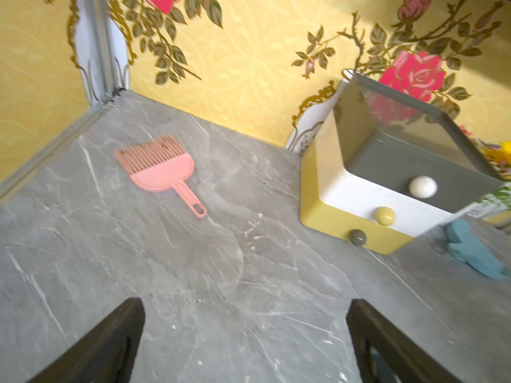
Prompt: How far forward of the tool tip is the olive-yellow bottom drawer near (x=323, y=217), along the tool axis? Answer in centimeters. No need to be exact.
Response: 28 centimeters

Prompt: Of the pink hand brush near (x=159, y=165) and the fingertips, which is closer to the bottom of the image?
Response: the fingertips

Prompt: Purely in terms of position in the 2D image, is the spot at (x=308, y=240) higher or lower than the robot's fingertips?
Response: higher

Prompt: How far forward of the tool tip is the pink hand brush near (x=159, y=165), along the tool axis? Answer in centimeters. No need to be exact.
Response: 33 centimeters

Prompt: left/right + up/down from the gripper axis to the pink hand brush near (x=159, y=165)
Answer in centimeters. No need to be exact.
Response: 16 centimeters to the left, 6 centimeters down

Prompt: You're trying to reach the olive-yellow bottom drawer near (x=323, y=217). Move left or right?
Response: right

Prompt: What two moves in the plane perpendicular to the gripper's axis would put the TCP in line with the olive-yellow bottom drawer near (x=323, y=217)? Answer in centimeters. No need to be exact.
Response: 15 centimeters to the right, 14 centimeters down

